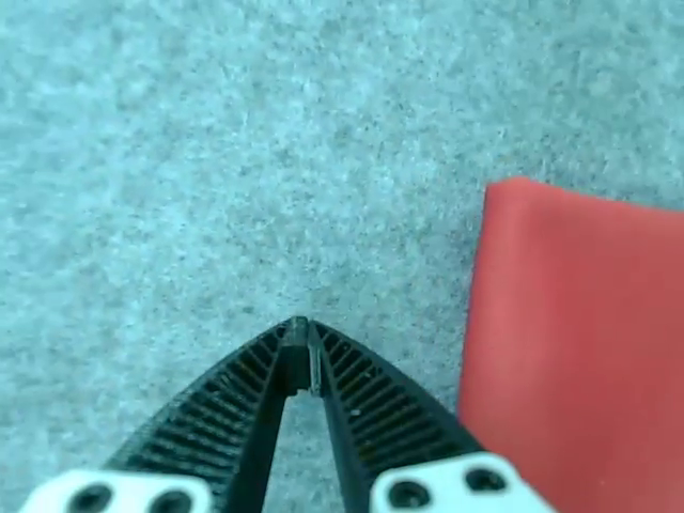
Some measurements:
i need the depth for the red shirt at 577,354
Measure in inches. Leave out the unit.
5.2
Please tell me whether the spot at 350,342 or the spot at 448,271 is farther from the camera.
spot at 448,271
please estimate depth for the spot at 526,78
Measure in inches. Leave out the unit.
5.5
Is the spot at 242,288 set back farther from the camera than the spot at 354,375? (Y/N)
Y.
